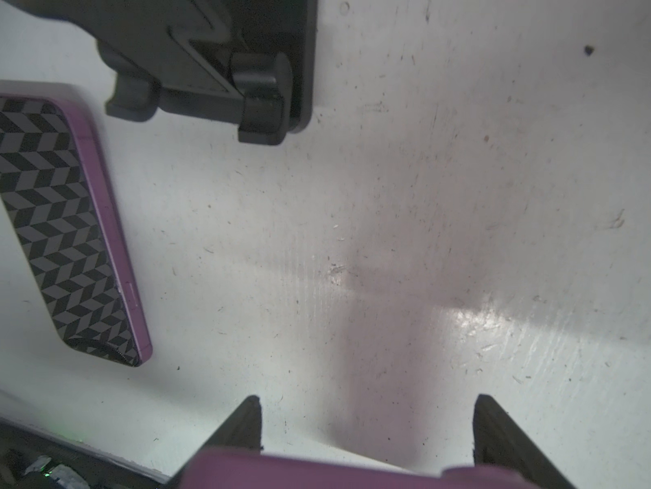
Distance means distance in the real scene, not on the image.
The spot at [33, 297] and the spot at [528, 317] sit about 31.7 cm from each other.
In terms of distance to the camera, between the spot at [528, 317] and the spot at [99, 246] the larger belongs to the spot at [99, 246].
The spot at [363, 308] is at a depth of 13.6 cm.
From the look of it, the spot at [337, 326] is 14.4 cm from the camera.
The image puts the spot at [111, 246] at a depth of 17.1 cm.
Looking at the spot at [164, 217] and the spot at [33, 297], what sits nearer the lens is the spot at [164, 217].
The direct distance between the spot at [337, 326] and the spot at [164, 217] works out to 10.9 cm.
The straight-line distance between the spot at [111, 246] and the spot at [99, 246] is 0.8 cm.
